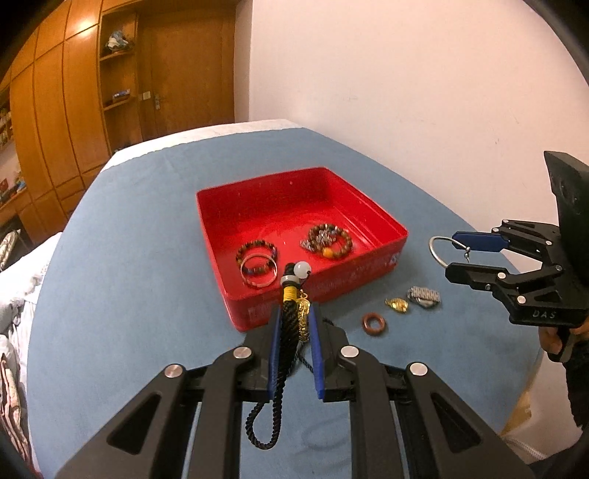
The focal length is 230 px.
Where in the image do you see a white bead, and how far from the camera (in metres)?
(302, 269), 0.136 metres

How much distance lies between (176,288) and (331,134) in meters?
0.945

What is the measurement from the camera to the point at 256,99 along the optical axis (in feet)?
5.152

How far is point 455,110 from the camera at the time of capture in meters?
0.405

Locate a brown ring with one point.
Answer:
[374, 323]

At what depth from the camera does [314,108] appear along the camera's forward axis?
0.971 m

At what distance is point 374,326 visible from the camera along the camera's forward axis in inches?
9.68

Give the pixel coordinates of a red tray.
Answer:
(368, 273)

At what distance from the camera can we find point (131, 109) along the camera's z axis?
1.388 metres

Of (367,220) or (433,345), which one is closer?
(433,345)

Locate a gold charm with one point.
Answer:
[398, 305]

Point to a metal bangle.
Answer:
(258, 271)

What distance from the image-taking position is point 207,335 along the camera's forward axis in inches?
9.00

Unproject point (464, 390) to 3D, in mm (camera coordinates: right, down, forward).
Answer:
(204, 168, 174)

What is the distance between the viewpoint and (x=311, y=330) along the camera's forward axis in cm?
9.4

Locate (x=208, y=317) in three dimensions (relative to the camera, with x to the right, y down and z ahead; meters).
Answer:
(-0.102, 0.080, 0.246)

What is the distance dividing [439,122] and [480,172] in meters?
0.184

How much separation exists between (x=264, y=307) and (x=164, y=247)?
22.2 cm

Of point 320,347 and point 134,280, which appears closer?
point 320,347

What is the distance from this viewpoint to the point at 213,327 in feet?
0.775

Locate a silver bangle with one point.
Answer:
(436, 249)

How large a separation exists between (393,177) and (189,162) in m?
0.611

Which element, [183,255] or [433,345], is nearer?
[433,345]
